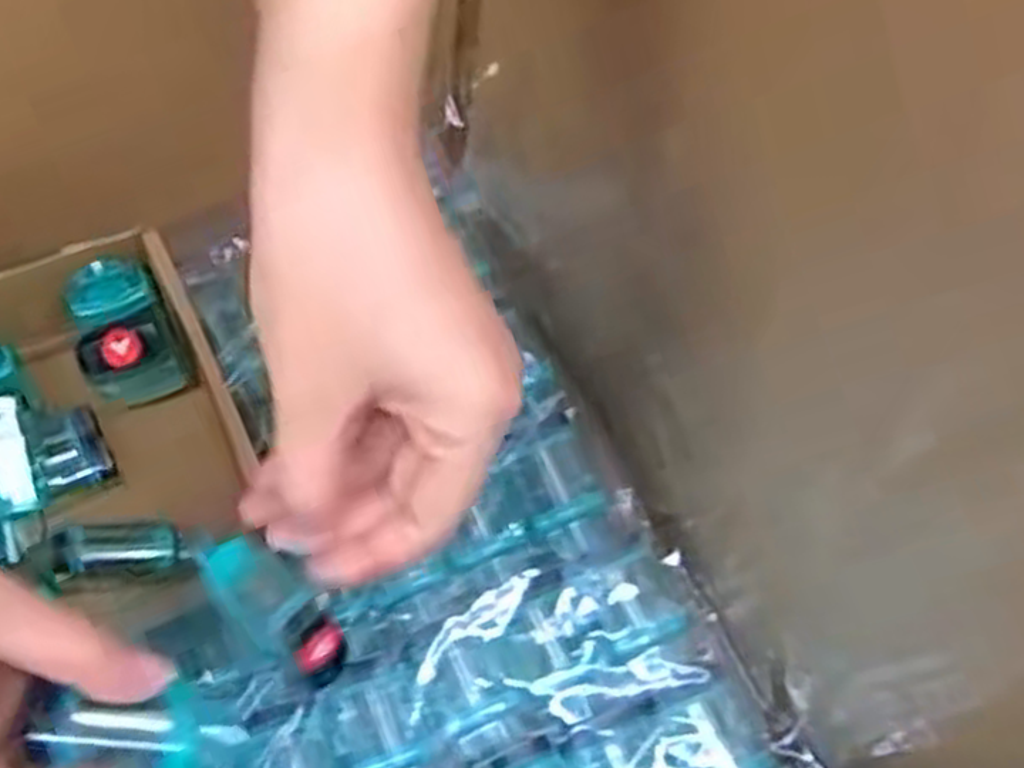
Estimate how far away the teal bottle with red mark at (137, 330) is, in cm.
42.3
